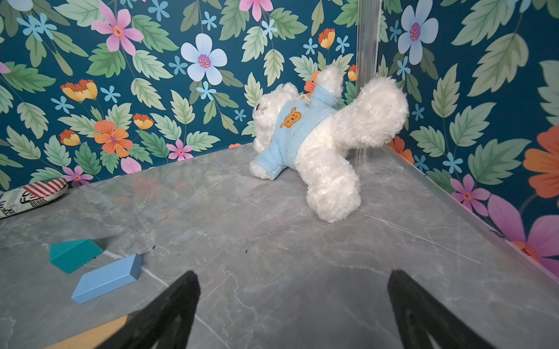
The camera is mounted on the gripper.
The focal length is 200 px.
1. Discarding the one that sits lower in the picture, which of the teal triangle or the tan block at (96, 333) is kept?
the teal triangle
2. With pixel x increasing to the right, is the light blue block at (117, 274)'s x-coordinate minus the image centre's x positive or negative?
negative
